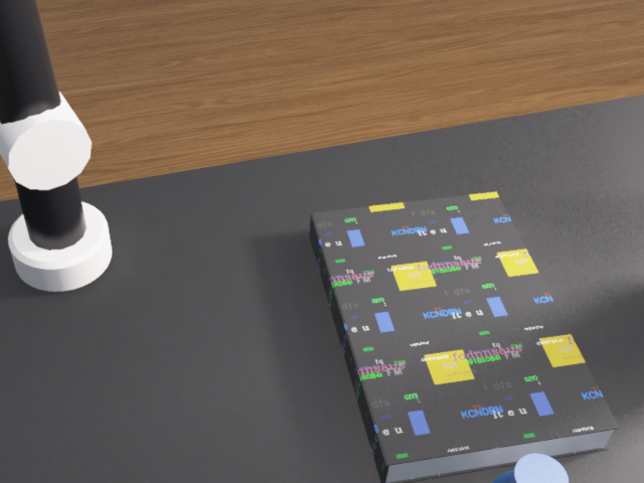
(1) Can you tell how far the book near column 453, row 339 is from the camera in centimetres? Round it.
Solution: approximately 67 centimeters
(2) Distance from camera: which is greater, point column 442, row 231 or point column 260, row 132?
Solution: point column 260, row 132
(3) Distance from camera: which is greater, point column 517, row 6 or point column 415, row 342?
Solution: point column 517, row 6
(4) How far is point column 592, row 132 from me, looking through this camera in centimetres? Round it.
Solution: approximately 91 centimeters
(5) What's the distance from my viewpoint to point column 330, row 354 in centimetres? Round it.
Solution: approximately 69 centimeters
